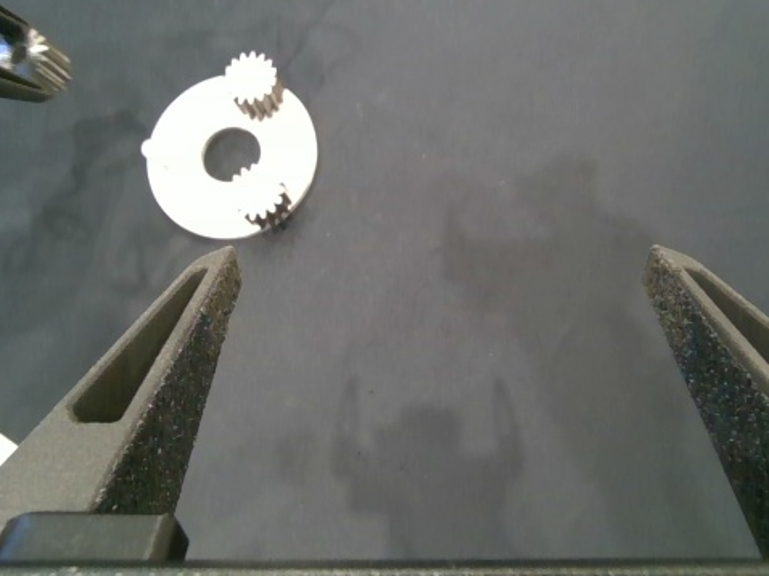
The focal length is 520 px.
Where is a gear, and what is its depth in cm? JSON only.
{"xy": [251, 71], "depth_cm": 39.7}
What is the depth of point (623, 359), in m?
0.374
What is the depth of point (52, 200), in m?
0.429
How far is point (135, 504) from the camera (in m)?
0.076
